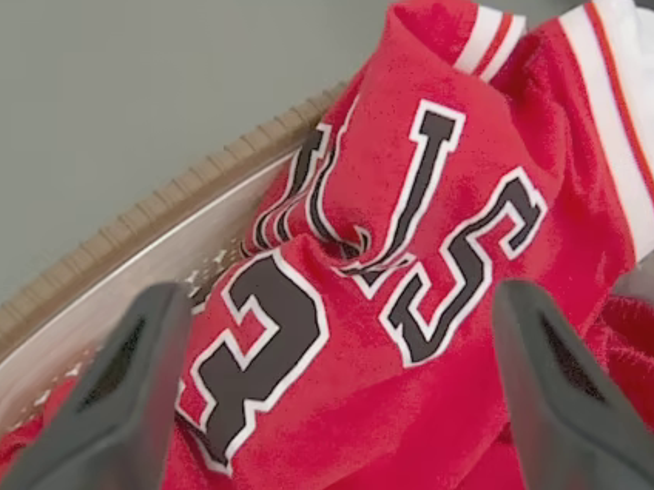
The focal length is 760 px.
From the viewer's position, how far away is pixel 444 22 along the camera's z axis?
0.22 m

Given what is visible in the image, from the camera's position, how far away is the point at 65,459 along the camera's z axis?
0.250ft

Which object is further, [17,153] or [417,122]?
[17,153]

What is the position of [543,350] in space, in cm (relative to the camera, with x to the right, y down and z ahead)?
(2.6, 1.3, 9.0)

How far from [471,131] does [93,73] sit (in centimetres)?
26.7

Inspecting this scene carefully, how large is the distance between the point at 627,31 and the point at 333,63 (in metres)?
0.21

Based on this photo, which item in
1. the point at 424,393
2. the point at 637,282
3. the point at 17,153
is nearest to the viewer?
the point at 424,393

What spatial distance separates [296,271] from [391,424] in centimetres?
6.0

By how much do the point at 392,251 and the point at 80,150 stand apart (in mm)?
238

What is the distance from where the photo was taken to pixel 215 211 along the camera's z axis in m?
0.24

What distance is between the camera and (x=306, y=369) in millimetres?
207

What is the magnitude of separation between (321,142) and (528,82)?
0.07m

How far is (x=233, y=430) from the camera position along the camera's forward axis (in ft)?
0.68

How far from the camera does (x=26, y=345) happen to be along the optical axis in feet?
0.69

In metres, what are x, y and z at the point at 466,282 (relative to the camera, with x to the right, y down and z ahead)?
(0.040, 0.011, 0.216)

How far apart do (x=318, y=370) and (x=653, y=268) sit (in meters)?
0.17

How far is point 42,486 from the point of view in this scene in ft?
0.24

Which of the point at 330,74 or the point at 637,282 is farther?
the point at 330,74

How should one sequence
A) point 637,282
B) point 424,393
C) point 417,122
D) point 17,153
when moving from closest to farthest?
point 417,122 → point 424,393 → point 637,282 → point 17,153

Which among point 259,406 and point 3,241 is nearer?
point 259,406

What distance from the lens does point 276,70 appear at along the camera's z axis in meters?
0.42

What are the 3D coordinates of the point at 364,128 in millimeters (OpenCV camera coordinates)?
(10, -30, 196)

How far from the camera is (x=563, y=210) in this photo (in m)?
0.25
